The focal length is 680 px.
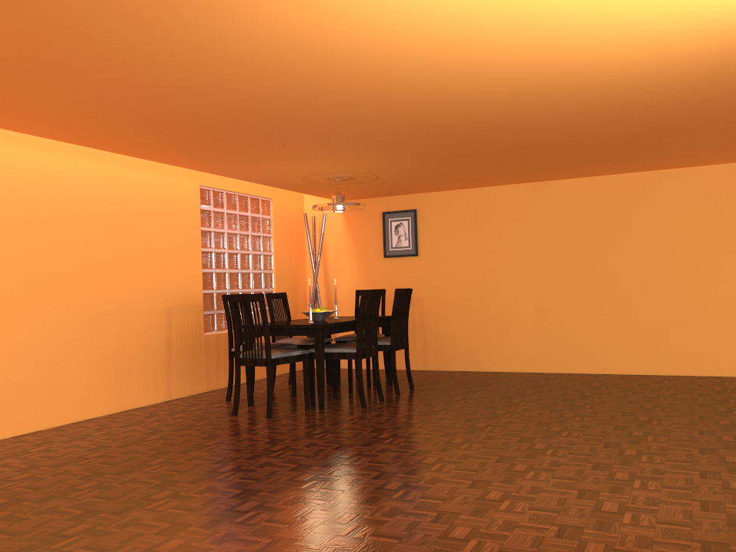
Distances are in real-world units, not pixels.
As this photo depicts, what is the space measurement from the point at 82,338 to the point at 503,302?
11.7 feet

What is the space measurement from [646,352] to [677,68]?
10.9 feet

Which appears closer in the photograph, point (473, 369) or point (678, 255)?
point (678, 255)

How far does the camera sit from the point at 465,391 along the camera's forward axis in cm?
518

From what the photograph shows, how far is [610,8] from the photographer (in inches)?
89.7

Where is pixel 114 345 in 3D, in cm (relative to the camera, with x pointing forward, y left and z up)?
(480, 178, -49)

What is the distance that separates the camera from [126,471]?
3.16 metres

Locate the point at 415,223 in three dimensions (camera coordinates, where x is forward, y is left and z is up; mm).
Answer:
(6621, -459, 508)

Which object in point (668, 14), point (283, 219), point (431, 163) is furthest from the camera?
point (283, 219)

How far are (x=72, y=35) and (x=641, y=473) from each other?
275cm

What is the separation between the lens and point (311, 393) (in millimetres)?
4769

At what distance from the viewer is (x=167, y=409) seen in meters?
4.83

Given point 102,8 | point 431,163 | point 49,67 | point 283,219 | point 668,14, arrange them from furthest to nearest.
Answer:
point 283,219
point 431,163
point 49,67
point 668,14
point 102,8

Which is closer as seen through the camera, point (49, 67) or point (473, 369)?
point (49, 67)

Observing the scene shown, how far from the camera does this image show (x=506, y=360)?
6255mm

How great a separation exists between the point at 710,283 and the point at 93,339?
474 cm

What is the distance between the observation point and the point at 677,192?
18.5 ft

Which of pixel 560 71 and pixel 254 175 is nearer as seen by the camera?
pixel 560 71

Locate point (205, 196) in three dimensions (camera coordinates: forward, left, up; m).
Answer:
(5.77, 1.37, 0.67)

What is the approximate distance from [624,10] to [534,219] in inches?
154

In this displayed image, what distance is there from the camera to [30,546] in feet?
7.35

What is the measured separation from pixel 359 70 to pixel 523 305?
381 centimetres

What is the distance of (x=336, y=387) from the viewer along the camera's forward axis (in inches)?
199
